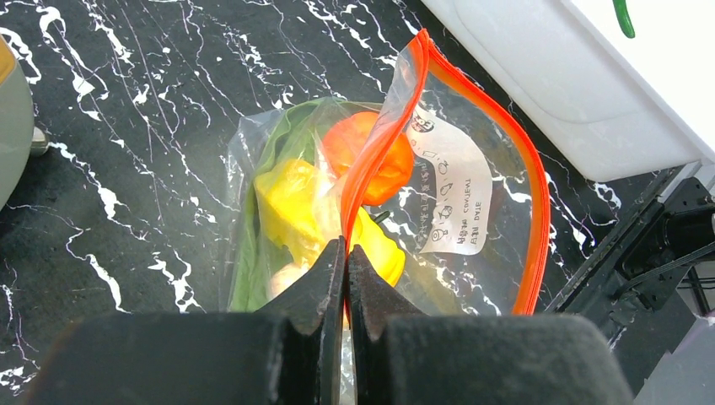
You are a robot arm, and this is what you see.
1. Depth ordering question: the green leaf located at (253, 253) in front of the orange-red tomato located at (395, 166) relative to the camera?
nope
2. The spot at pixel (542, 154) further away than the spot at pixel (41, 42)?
yep
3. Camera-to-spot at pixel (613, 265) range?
~424 millimetres
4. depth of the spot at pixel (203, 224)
~319 millimetres
